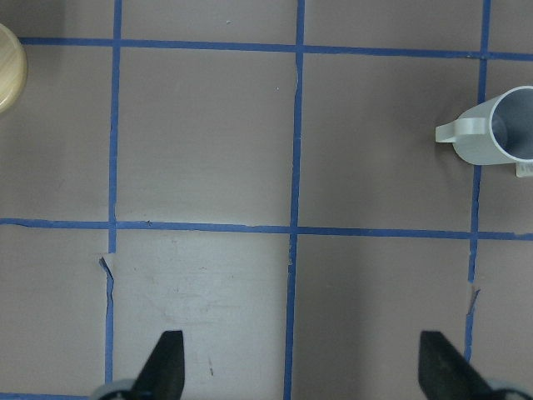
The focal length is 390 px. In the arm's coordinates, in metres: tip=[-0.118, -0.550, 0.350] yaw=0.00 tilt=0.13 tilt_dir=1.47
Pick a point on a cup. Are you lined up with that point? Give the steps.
Cup: at (476, 139)
Spot straight below the gripper: (277, 249)
Gap right in the image ≈ 0.231 m
Gap up in the image ≈ 0.130 m
Image right, in the arm's axes = (cos(yaw), sin(yaw)) = (cos(0.00), sin(0.00)) = (1.000, 0.000)
Image up, in the arm's axes = (-sin(yaw), cos(yaw)) = (0.000, 1.000)
Move = gap right × image right + gap up × image up = 0.231 × (1.000, 0.000) + 0.130 × (0.000, 1.000) = (0.231, 0.130) m
Goal = tip + move = (-0.118, -0.550) + (0.231, 0.130) = (0.113, -0.420) m
Distance to move = √(0.231² + 0.130²) = 0.265 m
Lined up (within 0.02 m)? 0.265 ≥ 0.02, so no
